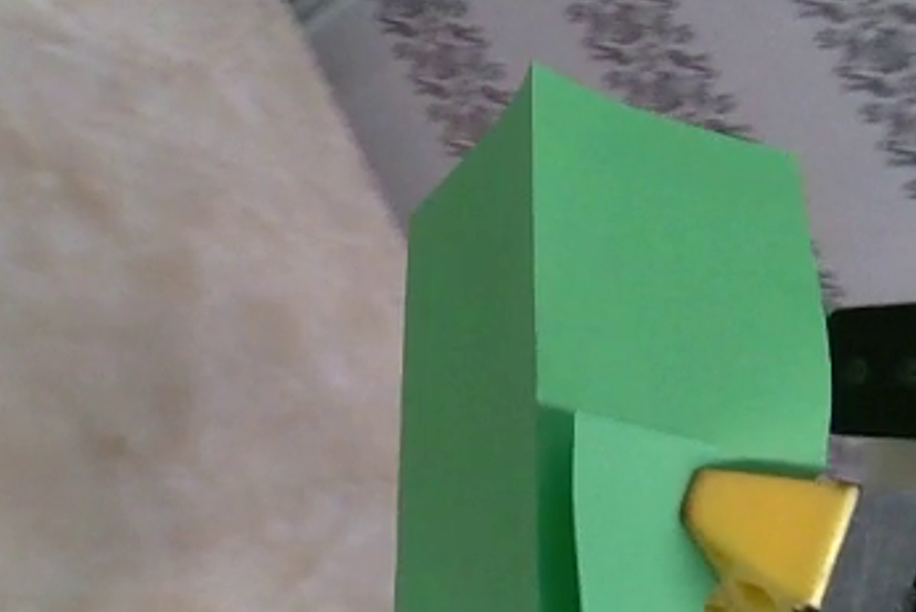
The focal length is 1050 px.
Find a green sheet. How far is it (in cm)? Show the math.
Location: (615, 319)
Edge pixels: (403, 447), (822, 460)
Span in the image = sqrt((822 - 403)^2 + (460 - 447)^2) = 419 px
Physical span ≈ 11.0 cm
Distance from the camera = focal length * physical span / span in the image = 1050 * 11.0 / 419 = 27.6 cm
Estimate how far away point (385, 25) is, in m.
0.862
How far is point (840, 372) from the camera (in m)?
0.323
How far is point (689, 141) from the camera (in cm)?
29.9
